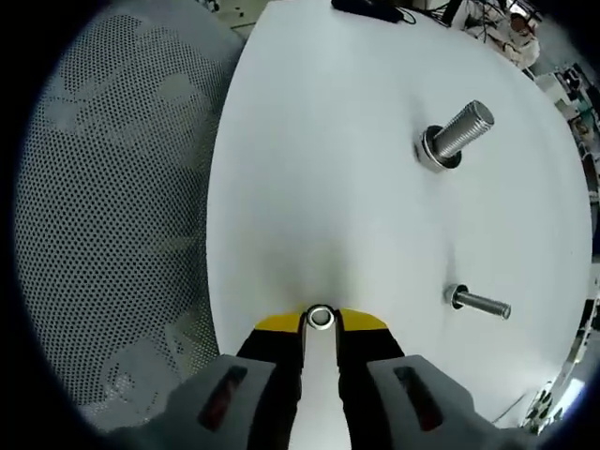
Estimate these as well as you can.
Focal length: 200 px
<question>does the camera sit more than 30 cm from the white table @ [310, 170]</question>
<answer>no</answer>
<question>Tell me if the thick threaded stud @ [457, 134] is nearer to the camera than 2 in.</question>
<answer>no</answer>
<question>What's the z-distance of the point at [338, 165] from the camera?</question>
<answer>13.2 cm</answer>
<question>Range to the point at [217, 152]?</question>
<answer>13.6 cm</answer>
